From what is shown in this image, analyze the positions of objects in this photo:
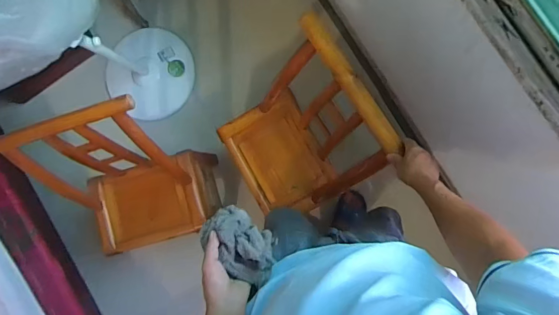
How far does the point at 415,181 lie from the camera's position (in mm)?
661

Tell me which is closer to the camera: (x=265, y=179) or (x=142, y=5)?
(x=265, y=179)

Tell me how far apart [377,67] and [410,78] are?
0.120 metres

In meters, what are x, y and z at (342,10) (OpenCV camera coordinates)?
(0.207, -0.484, 1.242)

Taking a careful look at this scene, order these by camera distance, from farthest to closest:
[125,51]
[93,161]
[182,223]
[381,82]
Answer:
[125,51], [381,82], [182,223], [93,161]

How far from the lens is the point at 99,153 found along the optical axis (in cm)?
102.8

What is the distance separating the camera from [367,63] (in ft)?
4.269

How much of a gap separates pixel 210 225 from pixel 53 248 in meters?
0.948

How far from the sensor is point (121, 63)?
58.14 inches

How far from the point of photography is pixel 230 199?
57.83 inches

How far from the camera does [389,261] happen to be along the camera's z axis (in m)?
0.522

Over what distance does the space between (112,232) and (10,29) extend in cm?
67.9

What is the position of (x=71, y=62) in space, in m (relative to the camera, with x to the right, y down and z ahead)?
(-0.849, -0.387, 1.536)

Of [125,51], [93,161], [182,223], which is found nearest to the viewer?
[93,161]

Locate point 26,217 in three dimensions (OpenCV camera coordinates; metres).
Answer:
(-0.818, 0.195, 1.217)

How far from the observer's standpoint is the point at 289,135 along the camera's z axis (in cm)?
115.4

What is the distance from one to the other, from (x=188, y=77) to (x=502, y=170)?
1.155 meters

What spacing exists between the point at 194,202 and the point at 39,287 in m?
0.573

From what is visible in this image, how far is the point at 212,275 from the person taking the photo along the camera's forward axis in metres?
0.578

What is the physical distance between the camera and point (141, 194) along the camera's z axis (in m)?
1.134

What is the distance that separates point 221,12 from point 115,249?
0.997 meters

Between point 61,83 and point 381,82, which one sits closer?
point 381,82
